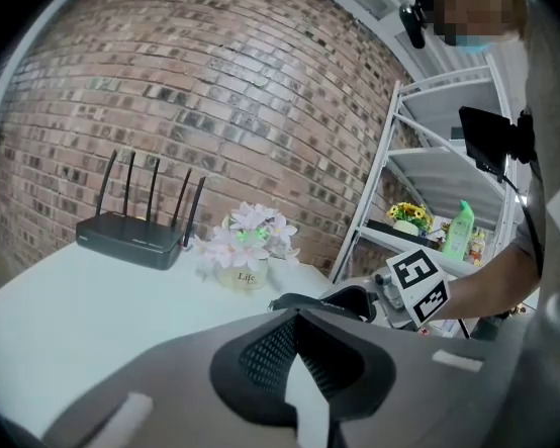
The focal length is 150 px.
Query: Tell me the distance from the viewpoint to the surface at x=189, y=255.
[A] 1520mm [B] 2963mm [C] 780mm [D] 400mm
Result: D
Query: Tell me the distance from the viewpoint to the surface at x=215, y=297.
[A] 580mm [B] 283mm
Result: B
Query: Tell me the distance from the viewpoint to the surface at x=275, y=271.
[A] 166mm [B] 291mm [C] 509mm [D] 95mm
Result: C
